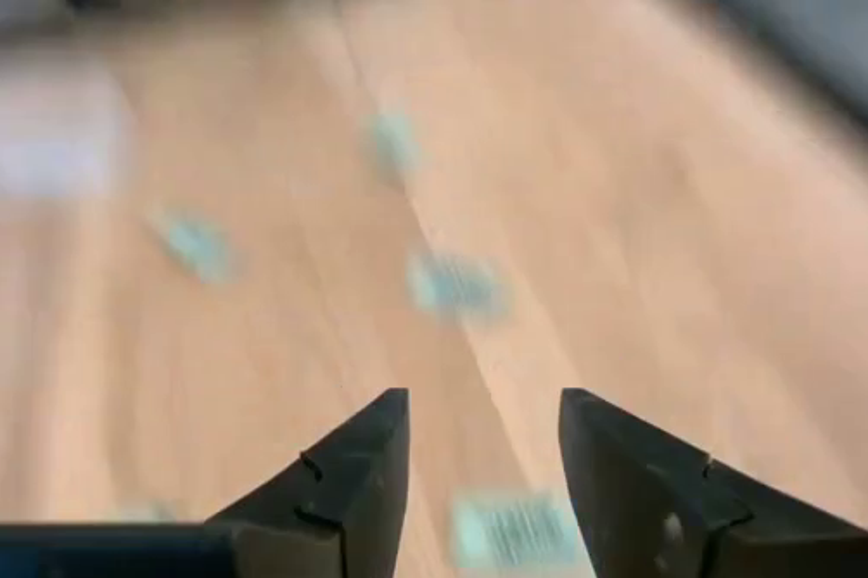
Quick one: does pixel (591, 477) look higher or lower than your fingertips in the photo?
Lower
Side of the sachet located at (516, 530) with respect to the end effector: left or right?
Right
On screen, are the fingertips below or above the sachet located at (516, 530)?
Above
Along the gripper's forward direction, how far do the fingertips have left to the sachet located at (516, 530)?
97 mm
